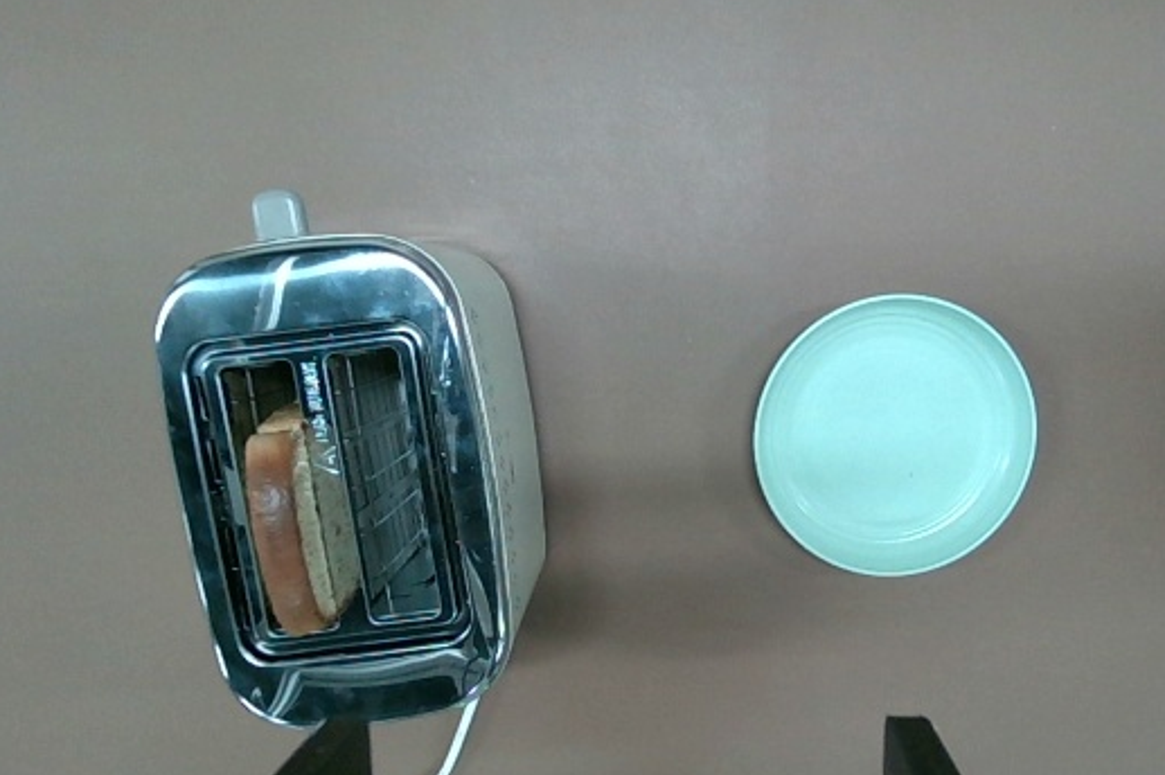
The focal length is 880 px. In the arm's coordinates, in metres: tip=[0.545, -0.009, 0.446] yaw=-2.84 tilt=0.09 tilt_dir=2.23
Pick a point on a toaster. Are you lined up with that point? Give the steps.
Toaster: pixel (379, 339)
Spot straight below the gripper: (650, 386)
Offset right in the image ≈ -0.128 m
Offset up in the image ≈ 0.053 m
Image right, in the arm's axes = (cos(yaw), sin(yaw)) = (cos(-2.84), sin(-2.84)) = (-0.955, -0.297)
Image up, in the arm's axes = (-sin(yaw), cos(yaw)) = (0.297, -0.955)
Move = offset right × image right + offset up × image up = -0.128 × (-0.955, -0.297) + 0.053 × (0.297, -0.955) = (0.138, -0.013) m
Target = tip + move = (0.545, -0.009) + (0.138, -0.013) = (0.683, -0.022) m
Length of the move = √(0.138² + (-0.013)²) = 0.139 m
Lined up (within 0.02 m)? 0.139 ≥ 0.02, so no
